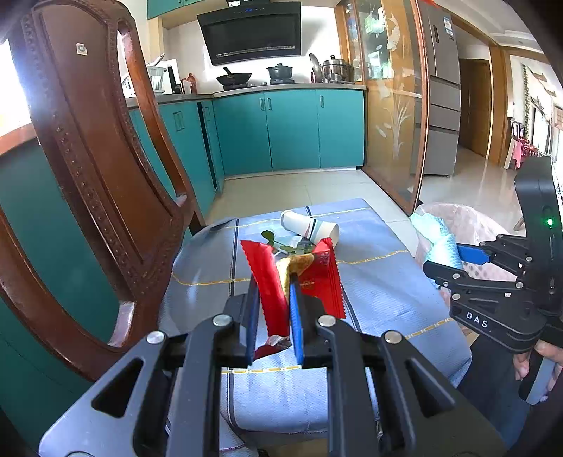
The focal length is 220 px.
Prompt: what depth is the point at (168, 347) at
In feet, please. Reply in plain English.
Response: Roughly 0.2 feet.

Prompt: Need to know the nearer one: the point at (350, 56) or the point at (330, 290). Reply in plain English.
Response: Closer: the point at (330, 290)

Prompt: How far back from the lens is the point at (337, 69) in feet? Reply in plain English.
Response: Looks like 5.2 feet.

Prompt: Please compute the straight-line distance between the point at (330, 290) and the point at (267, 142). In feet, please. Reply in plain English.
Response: They're about 5.6 feet apart.

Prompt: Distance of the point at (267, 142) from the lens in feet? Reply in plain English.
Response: The point at (267, 142) sits about 5.5 feet away.

